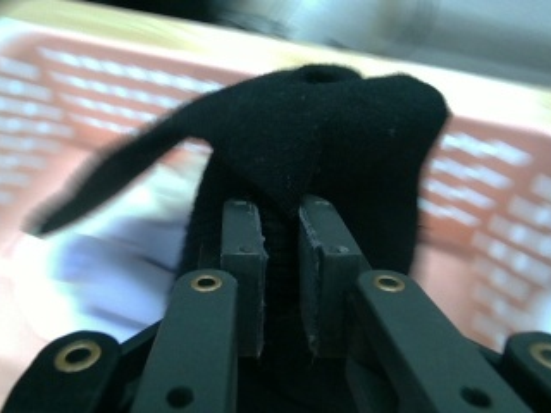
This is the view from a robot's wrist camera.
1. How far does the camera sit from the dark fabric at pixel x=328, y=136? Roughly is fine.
0.10 m
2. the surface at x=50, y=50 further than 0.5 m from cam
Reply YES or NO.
NO
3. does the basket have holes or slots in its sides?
yes, its sides have rows of slots.
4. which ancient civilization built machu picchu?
the inca
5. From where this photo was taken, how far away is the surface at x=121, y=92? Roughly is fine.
0.21 m
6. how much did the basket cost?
can't tell from a photo
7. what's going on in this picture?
a dark gripper is holding a piece of black fabric over a pink basket that has some pale, blurry items in it.
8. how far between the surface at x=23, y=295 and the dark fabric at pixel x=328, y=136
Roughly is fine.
0.19 m
